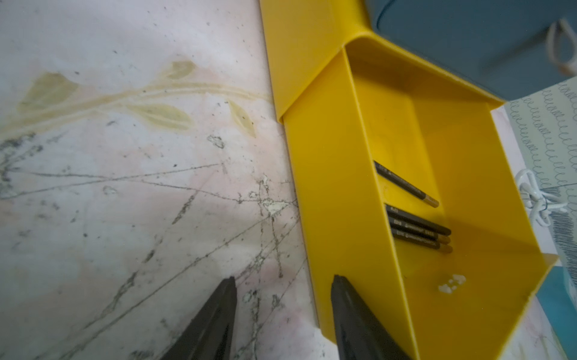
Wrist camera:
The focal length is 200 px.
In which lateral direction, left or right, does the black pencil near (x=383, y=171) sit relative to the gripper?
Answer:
Right.
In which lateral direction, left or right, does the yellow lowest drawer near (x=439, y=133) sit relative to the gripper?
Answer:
Right.
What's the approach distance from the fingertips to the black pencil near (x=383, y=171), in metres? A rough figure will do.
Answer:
0.09 m.
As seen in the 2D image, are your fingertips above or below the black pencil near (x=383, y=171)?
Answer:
Below.
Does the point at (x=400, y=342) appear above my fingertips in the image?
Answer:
No.
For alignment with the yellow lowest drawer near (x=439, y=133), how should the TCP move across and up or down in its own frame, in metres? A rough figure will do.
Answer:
Right: 0.16 m, up: 0.03 m.
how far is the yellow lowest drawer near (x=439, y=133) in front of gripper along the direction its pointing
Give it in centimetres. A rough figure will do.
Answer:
14 cm.
